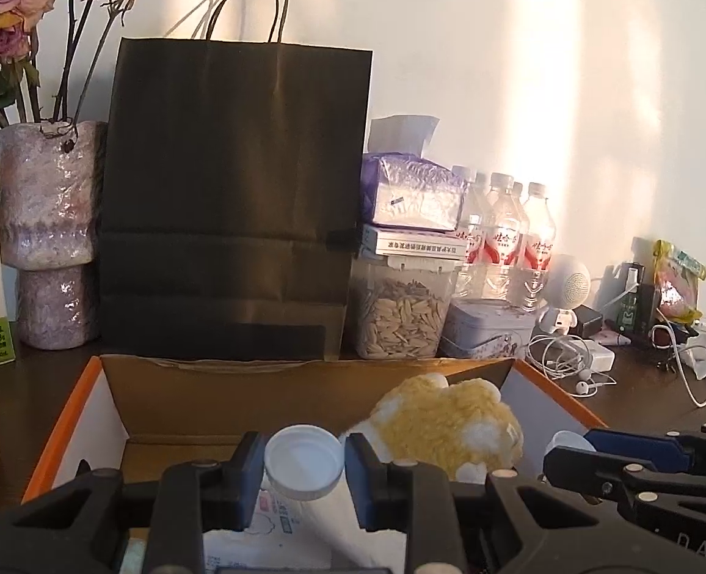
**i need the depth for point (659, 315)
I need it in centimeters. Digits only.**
71.5

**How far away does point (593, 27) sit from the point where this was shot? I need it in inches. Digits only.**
23.4

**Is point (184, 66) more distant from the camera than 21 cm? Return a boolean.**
True

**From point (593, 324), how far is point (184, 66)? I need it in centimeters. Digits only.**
67.7

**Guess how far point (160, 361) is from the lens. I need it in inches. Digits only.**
11.0

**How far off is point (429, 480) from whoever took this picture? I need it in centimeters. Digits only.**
9.2

